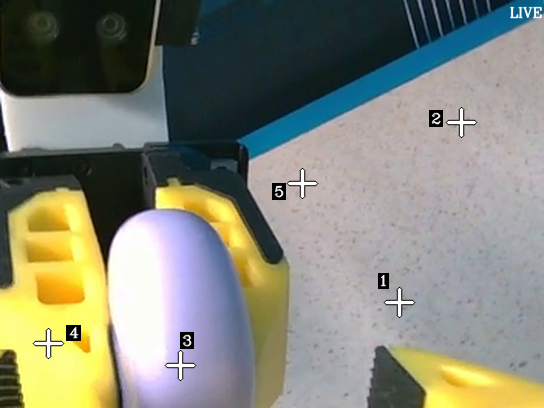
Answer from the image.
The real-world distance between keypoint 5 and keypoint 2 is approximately 0.180 metres.
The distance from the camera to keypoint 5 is 0.687 metres.
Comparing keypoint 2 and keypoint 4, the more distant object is keypoint 2.
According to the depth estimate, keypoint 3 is 0.096 metres from the camera.
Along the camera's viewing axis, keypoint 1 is 0.518 metres out.
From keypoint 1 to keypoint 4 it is 0.434 metres.
